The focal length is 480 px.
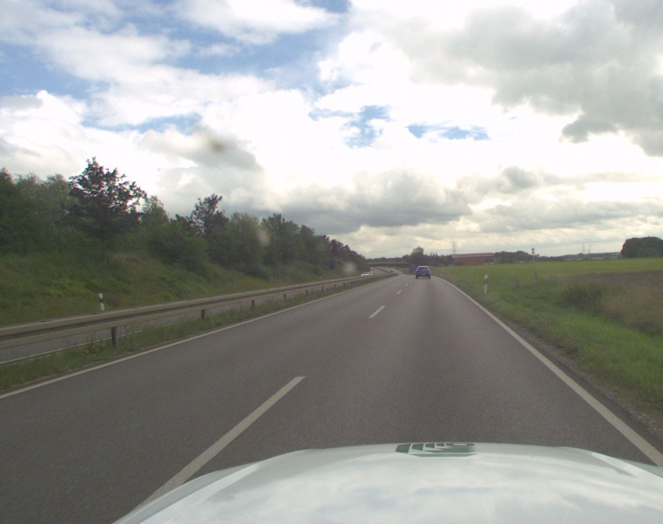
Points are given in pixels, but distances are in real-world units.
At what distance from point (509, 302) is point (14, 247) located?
3374 centimetres

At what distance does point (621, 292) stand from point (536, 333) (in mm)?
7854

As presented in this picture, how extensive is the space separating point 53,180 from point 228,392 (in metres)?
49.4

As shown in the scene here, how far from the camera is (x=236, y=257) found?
59.9 meters

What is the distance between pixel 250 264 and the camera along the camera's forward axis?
6227cm

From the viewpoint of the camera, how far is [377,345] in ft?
30.6

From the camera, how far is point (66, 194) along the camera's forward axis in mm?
47682

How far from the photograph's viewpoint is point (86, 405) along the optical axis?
624 centimetres

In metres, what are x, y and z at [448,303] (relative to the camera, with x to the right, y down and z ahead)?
(4.75, 1.61, 18.56)

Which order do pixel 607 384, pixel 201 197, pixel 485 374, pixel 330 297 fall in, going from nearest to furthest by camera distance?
1. pixel 607 384
2. pixel 485 374
3. pixel 330 297
4. pixel 201 197

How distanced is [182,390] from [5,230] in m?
37.6

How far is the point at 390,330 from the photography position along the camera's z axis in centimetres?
1115

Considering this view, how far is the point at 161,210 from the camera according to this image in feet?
166

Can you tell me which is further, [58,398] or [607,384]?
[58,398]

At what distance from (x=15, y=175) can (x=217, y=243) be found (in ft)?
64.9

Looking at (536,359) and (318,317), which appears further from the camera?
(318,317)

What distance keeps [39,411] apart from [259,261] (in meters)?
62.0

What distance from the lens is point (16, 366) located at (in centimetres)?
954

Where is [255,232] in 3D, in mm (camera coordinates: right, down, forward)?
(-8373, -3580, 61451)

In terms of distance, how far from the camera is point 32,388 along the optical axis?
24.4 feet

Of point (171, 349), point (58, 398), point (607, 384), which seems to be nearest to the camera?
point (607, 384)

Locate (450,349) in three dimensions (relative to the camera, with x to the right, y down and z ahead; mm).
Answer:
(2189, 1544, 8418)

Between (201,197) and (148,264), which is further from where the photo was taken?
(201,197)
